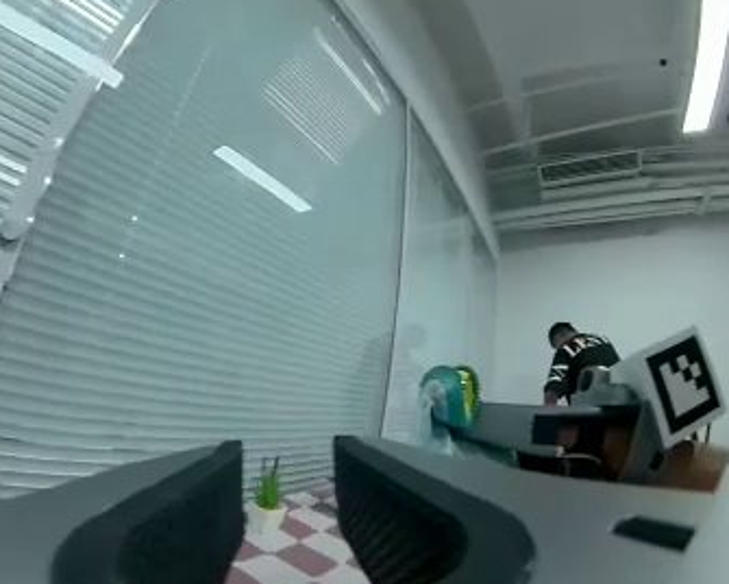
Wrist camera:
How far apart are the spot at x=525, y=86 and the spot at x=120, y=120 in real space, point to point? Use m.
2.909 m

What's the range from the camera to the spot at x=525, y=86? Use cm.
233.6 cm

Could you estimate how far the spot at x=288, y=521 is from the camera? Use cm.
55.0 cm

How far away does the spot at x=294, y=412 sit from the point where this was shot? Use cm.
76.0 cm

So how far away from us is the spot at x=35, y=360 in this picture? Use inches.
11.9 in

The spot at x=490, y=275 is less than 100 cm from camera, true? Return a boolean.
False

